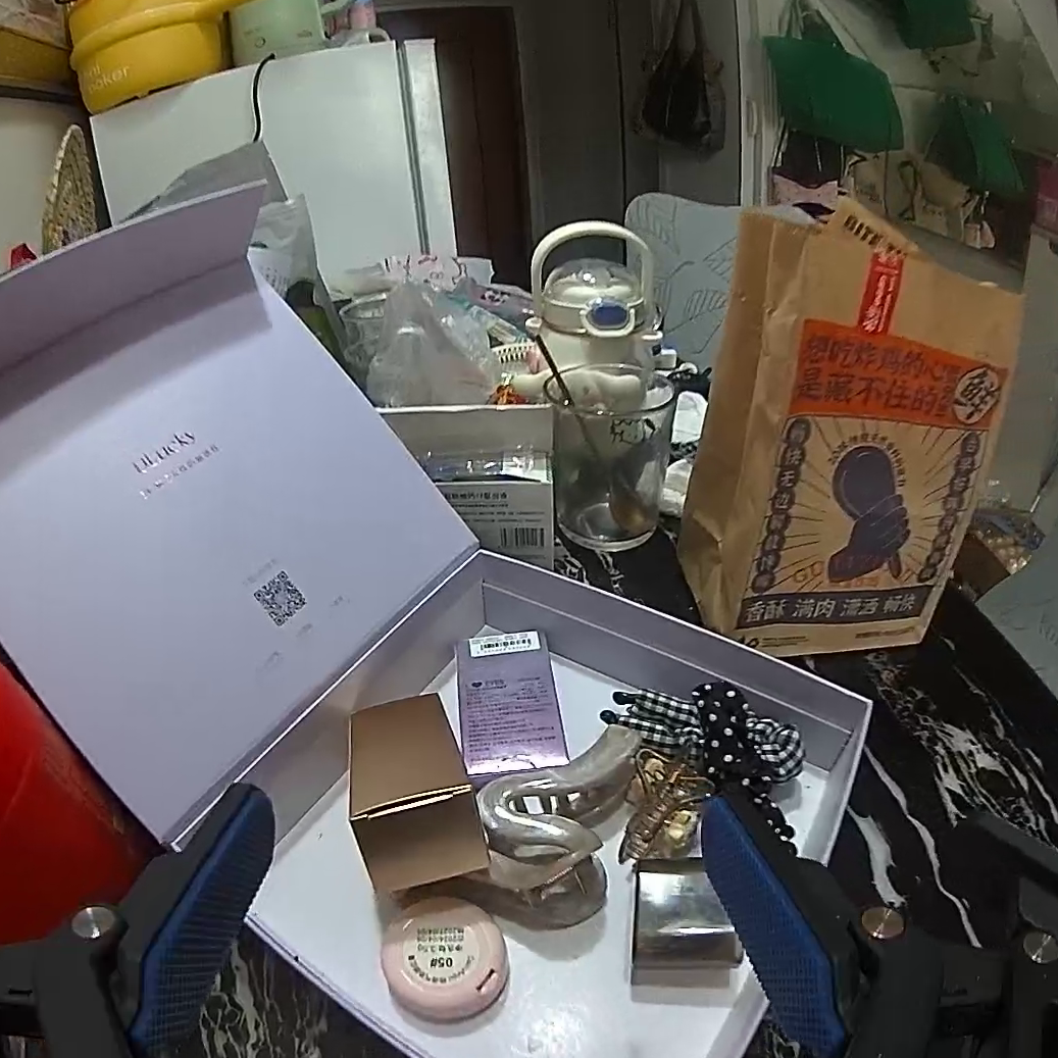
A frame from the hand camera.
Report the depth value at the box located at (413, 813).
Around 207 millimetres.
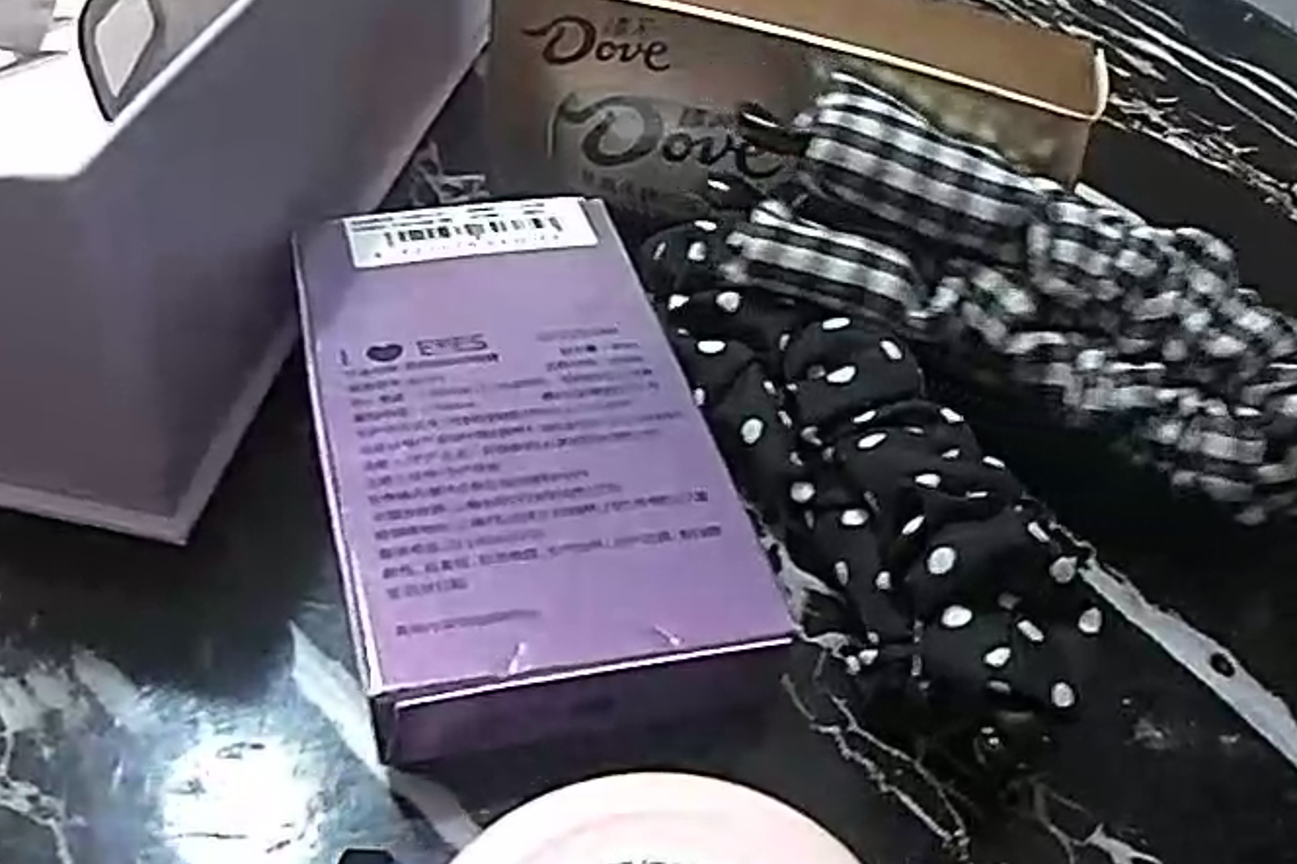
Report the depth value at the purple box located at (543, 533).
Around 141 millimetres.
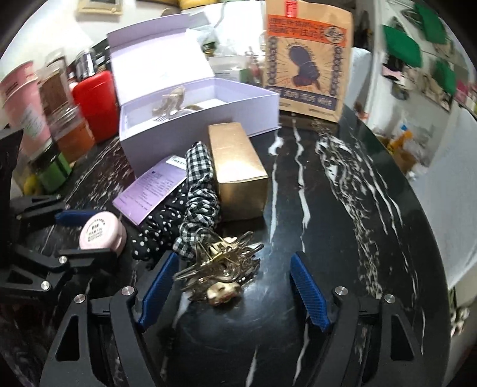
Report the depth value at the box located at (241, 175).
Around 126 millimetres.
